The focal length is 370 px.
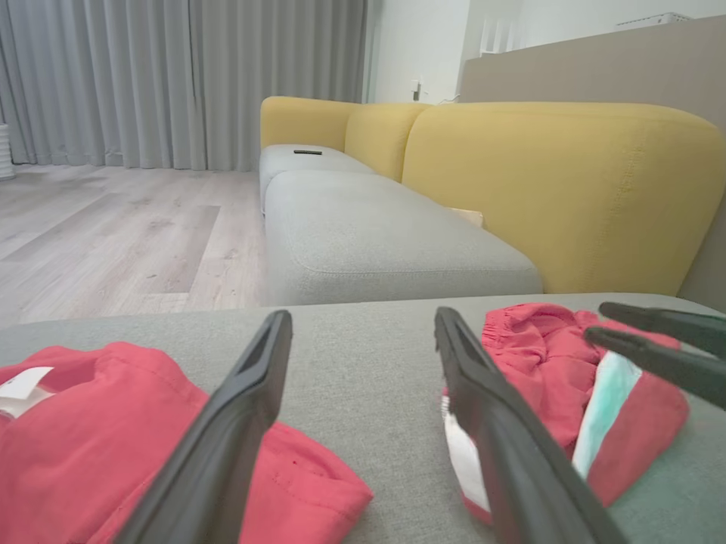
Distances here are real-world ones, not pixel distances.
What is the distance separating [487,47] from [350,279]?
1659 mm

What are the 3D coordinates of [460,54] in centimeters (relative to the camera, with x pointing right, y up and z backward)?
(46.9, 104.3, -180.2)

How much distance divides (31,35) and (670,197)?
4137 millimetres

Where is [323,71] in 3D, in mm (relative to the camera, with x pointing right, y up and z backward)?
(-361, 1827, -3422)

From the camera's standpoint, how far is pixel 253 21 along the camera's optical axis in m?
3.140

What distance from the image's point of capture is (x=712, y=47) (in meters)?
0.792

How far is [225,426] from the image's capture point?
65mm

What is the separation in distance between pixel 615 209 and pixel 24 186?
3208 mm

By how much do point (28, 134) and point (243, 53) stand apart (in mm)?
1910

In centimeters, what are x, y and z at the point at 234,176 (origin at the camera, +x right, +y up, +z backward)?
(-111.6, 83.3, -325.1)

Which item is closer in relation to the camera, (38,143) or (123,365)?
(123,365)

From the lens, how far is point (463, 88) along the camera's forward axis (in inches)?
71.88

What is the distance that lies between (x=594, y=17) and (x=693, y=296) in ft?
3.830

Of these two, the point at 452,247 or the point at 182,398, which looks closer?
the point at 182,398

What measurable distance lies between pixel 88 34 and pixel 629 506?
4077 millimetres

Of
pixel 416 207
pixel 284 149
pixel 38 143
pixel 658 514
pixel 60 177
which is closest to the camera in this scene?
pixel 658 514

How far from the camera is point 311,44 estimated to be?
331.8 centimetres

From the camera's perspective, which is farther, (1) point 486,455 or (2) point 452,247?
(2) point 452,247

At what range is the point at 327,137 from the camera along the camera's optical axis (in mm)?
2772

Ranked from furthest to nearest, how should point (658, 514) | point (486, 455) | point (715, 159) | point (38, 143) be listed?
1. point (38, 143)
2. point (715, 159)
3. point (658, 514)
4. point (486, 455)

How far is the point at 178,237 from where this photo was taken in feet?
5.635

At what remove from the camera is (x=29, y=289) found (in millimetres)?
1156

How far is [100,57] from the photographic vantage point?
295.3cm
